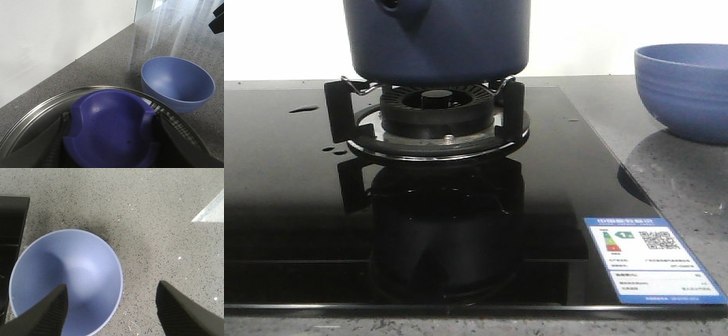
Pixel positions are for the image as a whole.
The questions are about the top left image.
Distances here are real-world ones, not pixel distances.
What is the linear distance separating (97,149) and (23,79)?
1.046 feet

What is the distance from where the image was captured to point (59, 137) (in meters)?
0.091

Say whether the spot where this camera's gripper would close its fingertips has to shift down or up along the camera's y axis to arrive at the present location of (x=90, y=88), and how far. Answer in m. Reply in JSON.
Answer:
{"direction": "up", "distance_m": 0.019}

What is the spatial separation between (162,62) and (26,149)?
0.367m

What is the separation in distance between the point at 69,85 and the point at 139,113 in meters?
0.310

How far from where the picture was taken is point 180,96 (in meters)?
0.391

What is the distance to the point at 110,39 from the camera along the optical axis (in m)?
0.583

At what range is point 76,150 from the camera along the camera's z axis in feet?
0.310

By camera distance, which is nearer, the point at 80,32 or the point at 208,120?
the point at 208,120

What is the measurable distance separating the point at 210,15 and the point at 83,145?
3.081 ft

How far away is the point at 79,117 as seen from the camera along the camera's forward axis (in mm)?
112

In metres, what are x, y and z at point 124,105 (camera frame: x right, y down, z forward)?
(0.009, 0.020, 0.125)

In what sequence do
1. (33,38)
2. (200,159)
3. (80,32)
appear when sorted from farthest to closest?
(80,32) → (33,38) → (200,159)

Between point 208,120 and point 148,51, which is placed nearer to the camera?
point 208,120

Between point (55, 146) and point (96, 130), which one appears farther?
point (96, 130)

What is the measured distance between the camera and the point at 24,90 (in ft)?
1.241

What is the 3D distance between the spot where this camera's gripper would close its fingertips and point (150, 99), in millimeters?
90

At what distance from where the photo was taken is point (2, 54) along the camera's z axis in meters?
0.307

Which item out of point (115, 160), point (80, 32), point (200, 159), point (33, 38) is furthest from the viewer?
point (80, 32)

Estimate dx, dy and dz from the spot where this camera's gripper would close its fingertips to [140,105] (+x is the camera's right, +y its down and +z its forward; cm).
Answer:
(2.0, -1.3, 0.4)

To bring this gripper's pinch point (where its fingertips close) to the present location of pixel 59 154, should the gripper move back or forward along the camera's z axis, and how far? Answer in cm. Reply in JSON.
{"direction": "back", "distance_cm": 2.3}

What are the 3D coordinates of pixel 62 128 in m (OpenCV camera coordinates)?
(-0.027, 0.028, 0.095)

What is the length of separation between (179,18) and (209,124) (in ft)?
1.889

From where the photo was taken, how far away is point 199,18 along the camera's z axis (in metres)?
0.789

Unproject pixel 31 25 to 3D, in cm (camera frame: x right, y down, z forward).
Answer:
(-15.5, -9.9, 33.5)

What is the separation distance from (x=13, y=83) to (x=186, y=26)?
2.159 ft

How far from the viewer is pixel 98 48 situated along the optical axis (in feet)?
1.759
